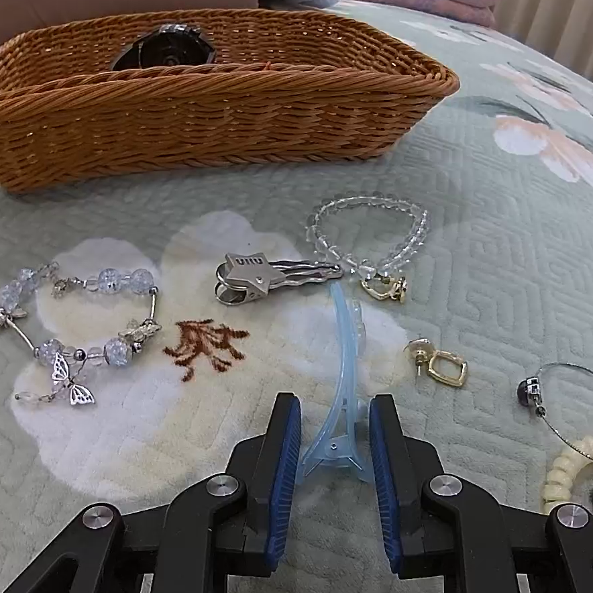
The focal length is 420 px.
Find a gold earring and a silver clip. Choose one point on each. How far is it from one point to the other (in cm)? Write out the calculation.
Gold earring: pixel (440, 367), depth ~ 14.8 cm
Silver clip: pixel (265, 276), depth ~ 15.1 cm
Offset across the image ~ 7.2 cm
Depth offset = 15.1 - 14.8 = 0.3 cm
Distance = sqrt(offset across the image**2 + depth offset**2) = sqrt(7.2**2 + 0.3**2) = 7.2 cm
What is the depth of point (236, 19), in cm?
27.2
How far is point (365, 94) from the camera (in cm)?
18.5
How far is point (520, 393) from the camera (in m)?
0.144
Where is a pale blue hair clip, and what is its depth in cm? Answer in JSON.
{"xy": [346, 349], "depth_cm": 14.6}
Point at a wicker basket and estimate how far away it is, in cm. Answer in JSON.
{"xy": [186, 135], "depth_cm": 18.1}
